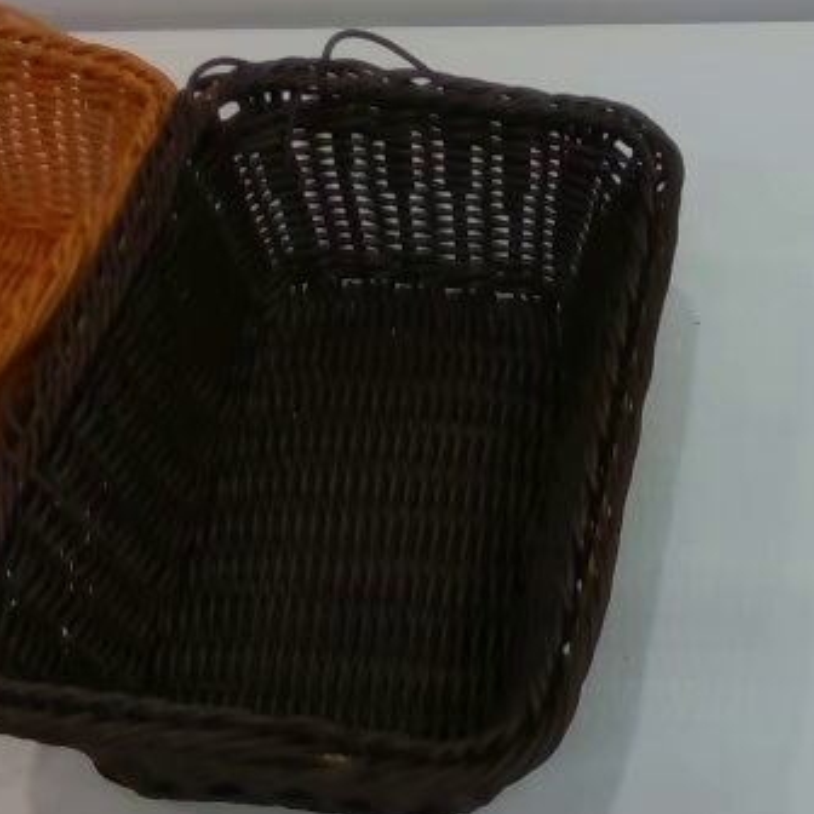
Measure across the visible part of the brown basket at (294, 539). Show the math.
Real size: about 21.1 cm
Opposite edges: (36, 376), (624, 500)
Size in pixels = sqrt((624 - 36)^2 + (500 - 376)^2) = 601 px
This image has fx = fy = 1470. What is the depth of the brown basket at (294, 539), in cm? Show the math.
Depth = focal length * real size / size in pixels = 1470 * 21.1 / 601 = 51.6 cm
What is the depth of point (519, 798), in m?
0.504
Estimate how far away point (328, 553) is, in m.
0.566
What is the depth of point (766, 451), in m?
0.584
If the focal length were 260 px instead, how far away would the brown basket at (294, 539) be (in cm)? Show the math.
Depth = focal length * real size / size in pixels = 260 * 21.1 / 601 = 9.1 cm
